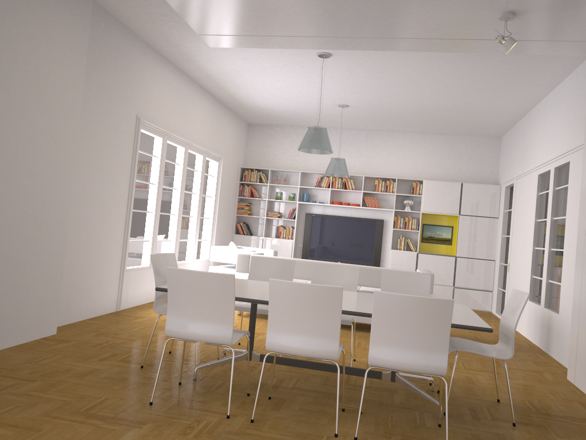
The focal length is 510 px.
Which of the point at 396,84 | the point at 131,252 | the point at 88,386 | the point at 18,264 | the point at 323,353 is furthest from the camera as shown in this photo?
the point at 396,84

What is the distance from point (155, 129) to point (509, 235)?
6751 mm

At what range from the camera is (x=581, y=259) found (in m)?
5.03

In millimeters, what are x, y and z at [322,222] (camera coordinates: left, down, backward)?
(-627, 281, -10798)

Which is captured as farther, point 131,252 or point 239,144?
point 239,144

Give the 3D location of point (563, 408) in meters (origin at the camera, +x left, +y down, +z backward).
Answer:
(-2.21, 1.62, -4.15)

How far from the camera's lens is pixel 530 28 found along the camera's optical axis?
15.6 feet

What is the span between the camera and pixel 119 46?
19.8ft

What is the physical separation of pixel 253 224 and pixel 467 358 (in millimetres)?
6329

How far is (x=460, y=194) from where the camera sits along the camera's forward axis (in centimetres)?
1009

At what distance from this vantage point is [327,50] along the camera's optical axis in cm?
631

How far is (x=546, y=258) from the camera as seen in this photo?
6.71 metres

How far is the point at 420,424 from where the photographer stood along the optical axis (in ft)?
11.4

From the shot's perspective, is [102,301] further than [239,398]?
Yes

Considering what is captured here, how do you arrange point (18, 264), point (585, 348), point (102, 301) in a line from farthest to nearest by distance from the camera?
point (102, 301), point (585, 348), point (18, 264)

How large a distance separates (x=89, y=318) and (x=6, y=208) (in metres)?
2.08

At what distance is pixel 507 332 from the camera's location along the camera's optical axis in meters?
3.96

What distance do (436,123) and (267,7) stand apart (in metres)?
5.69

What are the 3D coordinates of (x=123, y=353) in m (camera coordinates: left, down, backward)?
(1.53, 1.29, -4.56)

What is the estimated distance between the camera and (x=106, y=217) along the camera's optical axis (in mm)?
6047

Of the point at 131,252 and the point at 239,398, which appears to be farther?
the point at 131,252

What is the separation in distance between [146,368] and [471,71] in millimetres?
5294

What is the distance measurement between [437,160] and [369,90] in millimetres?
3368
